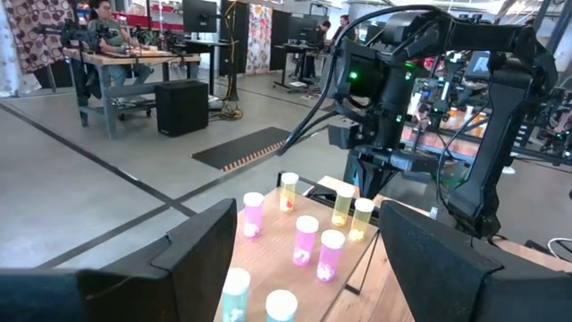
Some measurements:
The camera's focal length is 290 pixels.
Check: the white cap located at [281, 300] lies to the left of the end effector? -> Yes
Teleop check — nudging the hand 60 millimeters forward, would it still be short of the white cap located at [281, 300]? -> Yes
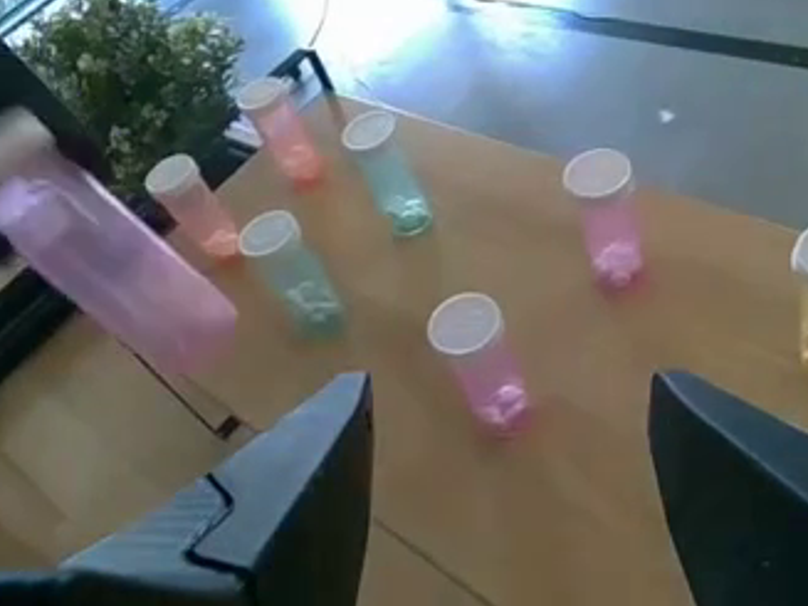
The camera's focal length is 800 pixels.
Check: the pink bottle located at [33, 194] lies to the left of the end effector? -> Yes
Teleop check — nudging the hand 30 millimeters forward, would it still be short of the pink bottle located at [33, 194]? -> Yes
